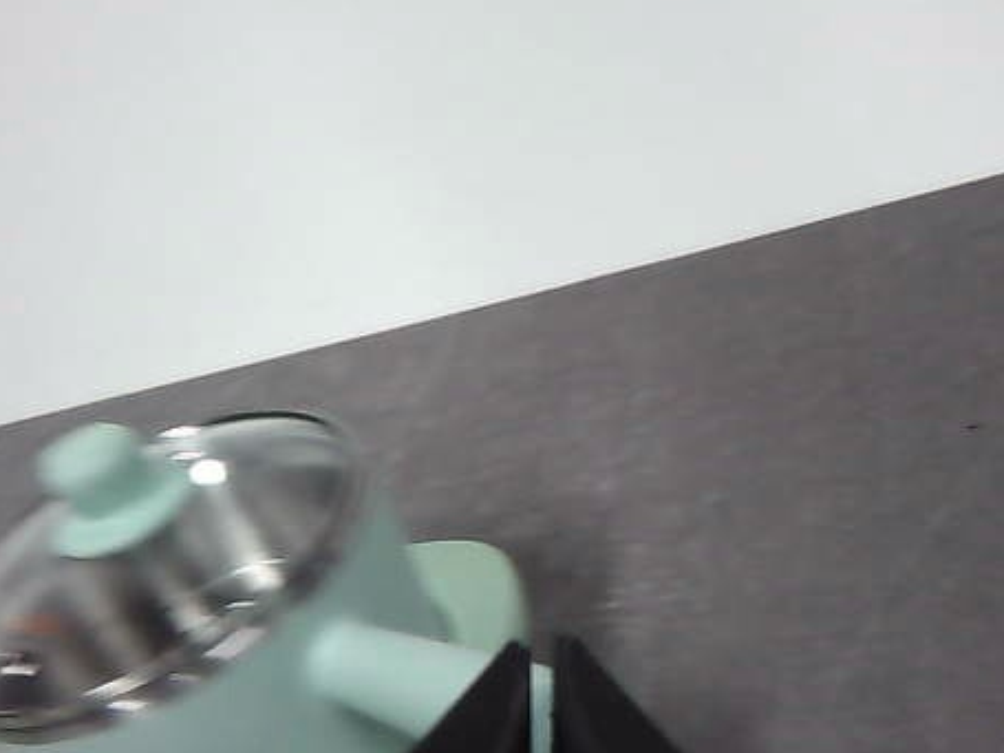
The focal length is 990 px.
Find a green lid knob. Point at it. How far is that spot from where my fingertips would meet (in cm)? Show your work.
Where the fingertips would meet: pixel (544, 673), depth ≈ 12.3 cm
Green lid knob: pixel (124, 493), depth ≈ 32.5 cm
Ahead = object depth - fingertip depth = 32.5 - 12.3 = 20.2 cm
Right of the fingertips ≈ -13.5 cm
Down from the fingertips ≈ -1.0 cm
Total distance = √(ahead² + right² + down²) = √(20.2² + (-13.5)² + (-1.0)²) = 24.3 cm
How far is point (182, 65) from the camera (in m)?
0.73
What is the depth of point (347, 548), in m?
0.32
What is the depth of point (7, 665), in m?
0.32
